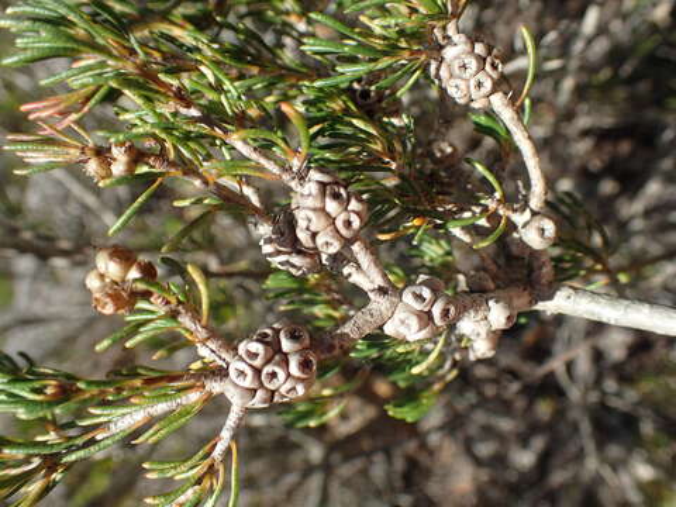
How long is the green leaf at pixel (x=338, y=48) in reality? I'd say 1.2 cm.
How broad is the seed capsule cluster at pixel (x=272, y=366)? I'd estimate 1.3 cm.
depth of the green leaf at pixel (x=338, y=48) Estimated at 12.5 cm.
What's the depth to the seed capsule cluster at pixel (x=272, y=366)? The seed capsule cluster at pixel (x=272, y=366) sits about 11.6 cm away.
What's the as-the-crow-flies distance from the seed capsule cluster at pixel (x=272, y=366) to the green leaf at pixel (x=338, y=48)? Just about 4.7 cm.
